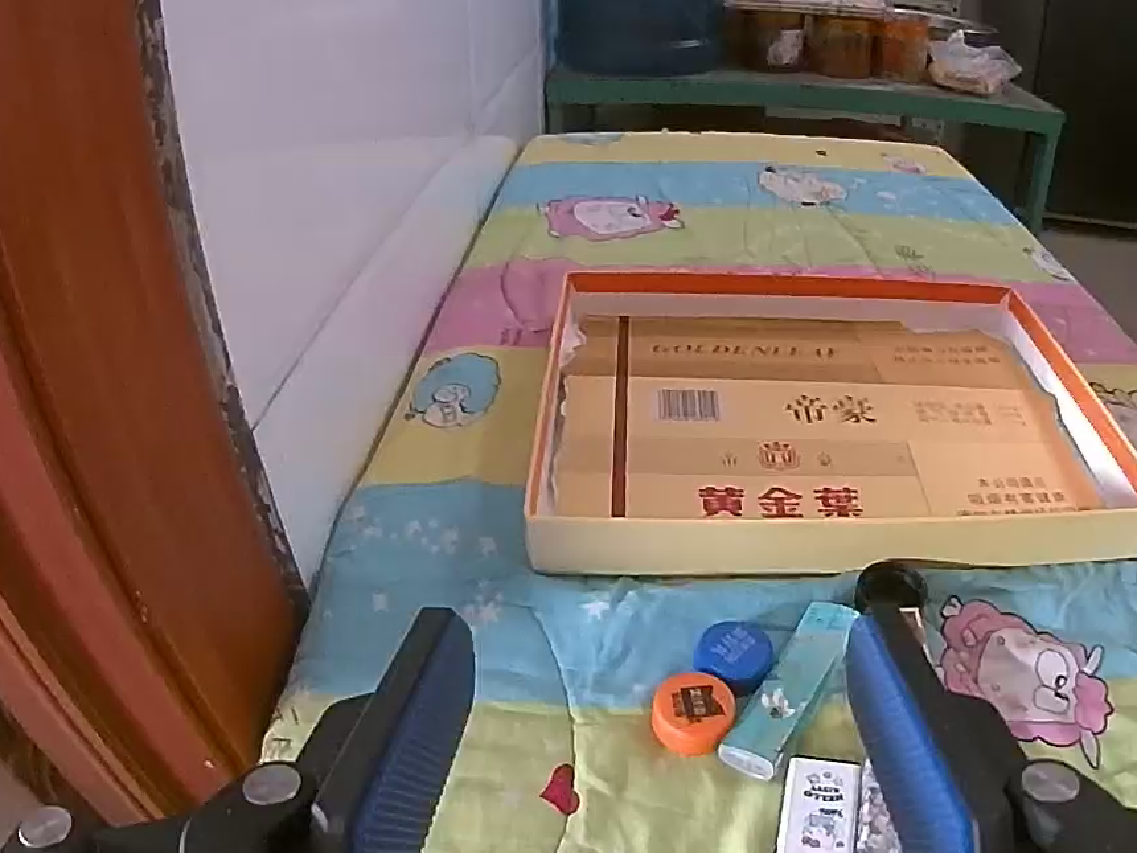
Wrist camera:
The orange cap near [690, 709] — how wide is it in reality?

The real-world width of the orange cap near [690, 709] is close to 1.2 in.

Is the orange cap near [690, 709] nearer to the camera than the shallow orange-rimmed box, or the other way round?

Of the shallow orange-rimmed box and the orange cap near [690, 709], the one in front from the camera's view is the orange cap.

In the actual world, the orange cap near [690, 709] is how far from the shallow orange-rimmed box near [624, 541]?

In the real scene, the orange cap near [690, 709] and the shallow orange-rimmed box near [624, 541] are separated by 3.1 in, point to point.

